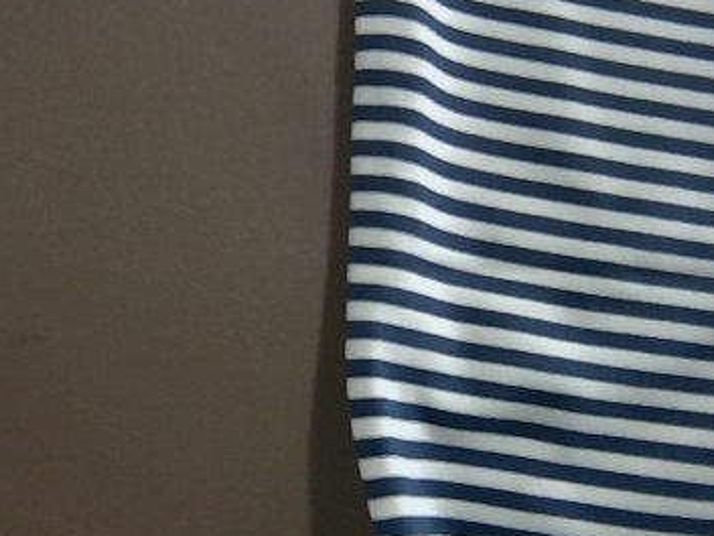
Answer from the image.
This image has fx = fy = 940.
Input: How far does the camera sit from the surface at (69, 350) (centimetres)?
Output: about 16.9 centimeters
Input: Give me the depth of the surface at (171, 526). [centimetres]
Output: about 16.9 centimeters
Input: What's the distance to the surface at (457, 470) from the camera position (centimetres)?
Output: about 17.7 centimeters
Input: i need the depth for the surface at (88, 348)
[centimetres]
Output: about 16.9 centimeters
Input: the camera and the surface at (544, 443) more than 7.3 centimeters apart?
Output: yes
Input: Estimate how far from the lens the surface at (585, 246) is. [centimetres]
Output: about 18.4 centimeters
Input: Could you estimate how far the surface at (678, 354) is from the camera (centimetres)?
Output: about 18.4 centimeters
